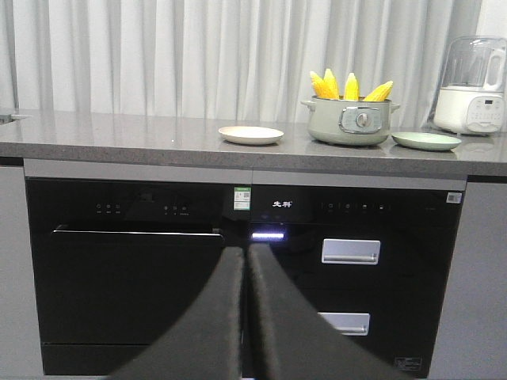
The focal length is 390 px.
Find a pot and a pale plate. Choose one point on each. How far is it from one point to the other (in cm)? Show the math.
Pot: at (338, 120), depth ≈ 110.9 cm
Pale plate: at (247, 138), depth ≈ 107.8 cm
Gap across the image ≈ 26.2 cm
Depth gap = 110.9 − 107.8 = 3.1 cm
Total distance = √(gap across the image² + depth gap²) = √(26.2² + 3.1²) = 26.4 cm
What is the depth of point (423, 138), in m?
1.272
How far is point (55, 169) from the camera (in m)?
1.005
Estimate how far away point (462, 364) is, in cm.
123.3
